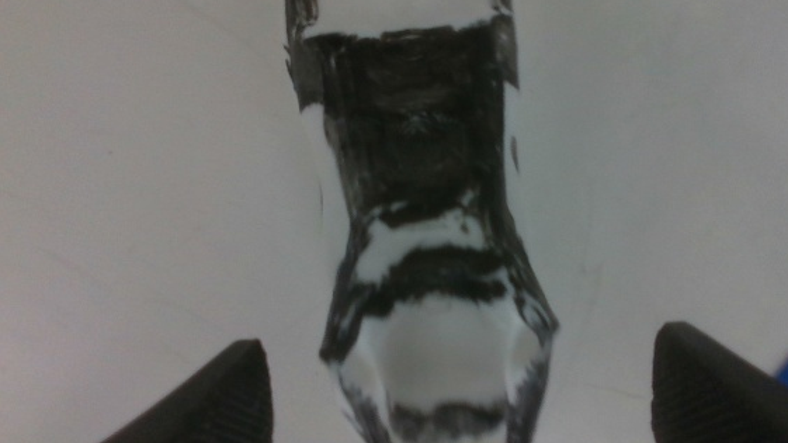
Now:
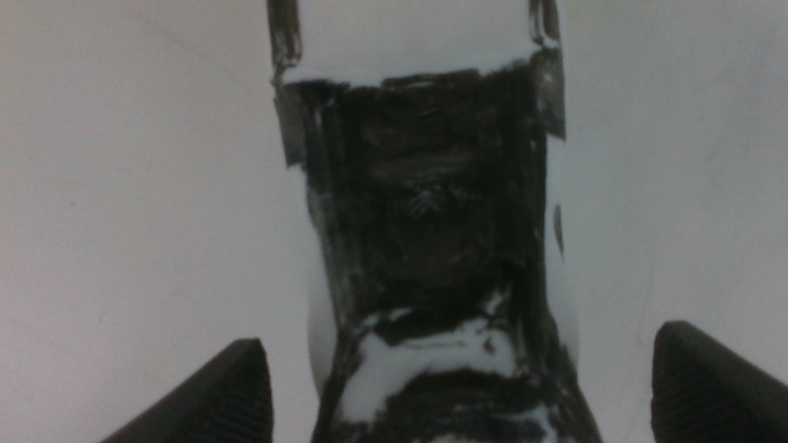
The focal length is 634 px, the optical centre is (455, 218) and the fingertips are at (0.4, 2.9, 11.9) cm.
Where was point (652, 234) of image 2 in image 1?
[591, 178]
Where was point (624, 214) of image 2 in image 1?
[568, 161]
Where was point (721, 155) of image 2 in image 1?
[643, 113]
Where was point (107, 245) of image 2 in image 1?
[138, 188]
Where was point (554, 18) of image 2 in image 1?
out of view
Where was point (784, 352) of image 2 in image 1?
[700, 278]
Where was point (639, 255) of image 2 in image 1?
[581, 196]
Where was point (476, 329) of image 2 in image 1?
[455, 216]
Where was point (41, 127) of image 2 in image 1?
[86, 85]
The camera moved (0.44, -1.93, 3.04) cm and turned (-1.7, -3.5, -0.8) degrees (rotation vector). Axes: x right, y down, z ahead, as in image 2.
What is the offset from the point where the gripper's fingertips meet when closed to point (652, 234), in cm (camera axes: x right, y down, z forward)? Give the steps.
Match in image 1: (591, 178)
Lens distortion: small
With the camera's turn undone = (591, 178) rotated by (1.7, 3.5, 0.8) degrees = (633, 161)
Parallax in y = 161 − 234 = -73 px
Pixels from centre = 161 − 218 = -57 px
Depth = (focal length × move down − pixels from centre × move ahead) ÷ parallax = (634 × (-1.93) − (-57) × 3.04) ÷ (-73) = (-1223.62 − (-173.28)) ÷ (-73) = -1050.34 ÷ (-73) = 14.4 cm
Right of the camera = (x − centre x) × depth ÷ focal length = (652 − 455) × 14.4 ÷ 634 = 4.5 cm
Down from the camera = (y − centre y) × depth ÷ focal length = (234 − 218) × 14.4 ÷ 634 = 0.4 cm
From the fingertips = (right, down, depth) − fingertips = (4.5, 0.4, 14.4) − (0.4, 2.9, 11.9) = (4.1, -2.5, 2.5) cm
Between the fingers? no
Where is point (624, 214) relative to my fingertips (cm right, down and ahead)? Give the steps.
Match in image 1: (568, 161)
Lens distortion: small
With the camera's turn undone = (568, 161) rotated by (1.7, 3.5, 0.8) degrees = (610, 143)
Parallax in y = 143 − 214 = -71 px
Pixels from centre = 143 − 218 = -75 px
Depth = (focal length × move down − pixels from centre × move ahead) ÷ parallax = (634 × (-1.93) − (-75) × 3.04) ÷ (-71) = (-1223.62 − (-228)) ÷ (-71) = -995.62 ÷ (-71) = 14.0 cm
Right of the camera = (x − centre x) × depth ÷ focal length = (624 − 455) × 14.0 ÷ 634 = 3.7 cm
Down from the camera = (y − centre y) × depth ÷ focal length = (214 − 218) × 14.0 ÷ 634 = -0.1 cm
From the fingertips = (right, down, depth) − fingertips = (3.7, -0.1, 14.0) − (0.4, 2.9, 11.9) = (3.3, -3.0, 2.1) cm
Between the fingers? no
